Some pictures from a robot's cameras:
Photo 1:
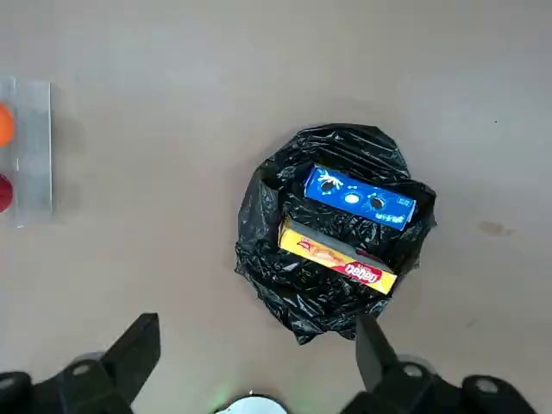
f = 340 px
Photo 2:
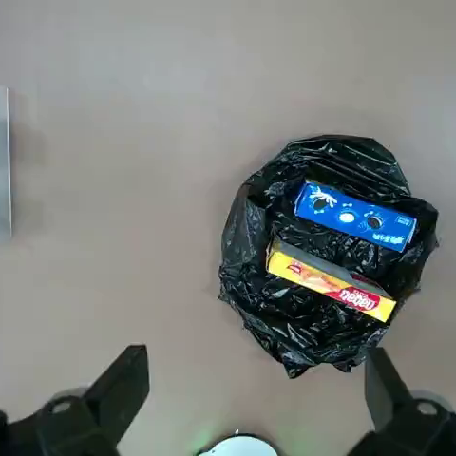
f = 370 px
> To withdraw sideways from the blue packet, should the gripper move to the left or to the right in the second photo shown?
left
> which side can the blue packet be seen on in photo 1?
right
